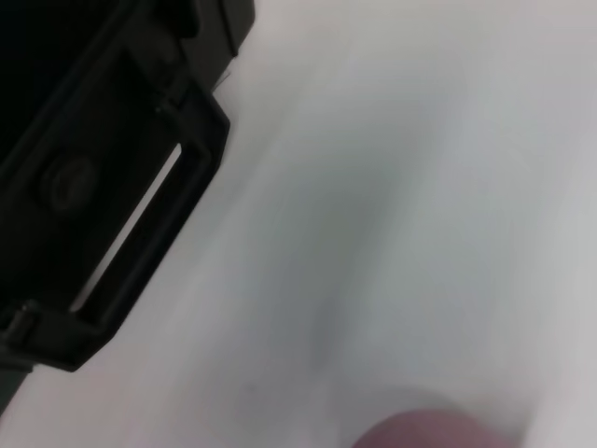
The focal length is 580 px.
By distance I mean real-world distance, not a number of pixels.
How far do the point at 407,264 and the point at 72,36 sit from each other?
162mm

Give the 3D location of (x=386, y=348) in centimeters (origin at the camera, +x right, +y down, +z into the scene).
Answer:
(4.4, 5.6, 25.0)

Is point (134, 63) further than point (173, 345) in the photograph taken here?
No

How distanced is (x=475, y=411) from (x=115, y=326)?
0.499ft

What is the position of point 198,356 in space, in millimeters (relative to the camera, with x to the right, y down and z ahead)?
(-37, 60, 253)

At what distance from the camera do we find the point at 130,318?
0.844 feet

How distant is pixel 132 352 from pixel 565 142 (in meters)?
0.216

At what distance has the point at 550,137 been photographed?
26.6 cm

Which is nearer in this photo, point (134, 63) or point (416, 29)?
point (134, 63)

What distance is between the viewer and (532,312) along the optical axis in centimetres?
24.9

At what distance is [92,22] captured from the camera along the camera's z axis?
0.181 meters

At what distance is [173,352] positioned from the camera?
254 mm

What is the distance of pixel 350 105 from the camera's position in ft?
0.898

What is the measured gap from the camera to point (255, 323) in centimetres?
25.5

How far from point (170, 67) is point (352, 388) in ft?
0.492

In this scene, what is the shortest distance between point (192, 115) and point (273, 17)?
0.281ft

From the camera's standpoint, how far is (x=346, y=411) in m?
0.244

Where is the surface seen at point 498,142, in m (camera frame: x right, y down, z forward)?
(0.099, -0.035, 0.267)

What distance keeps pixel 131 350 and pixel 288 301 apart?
2.84 inches

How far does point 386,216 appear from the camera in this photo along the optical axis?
0.861ft

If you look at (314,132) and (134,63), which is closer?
(134,63)
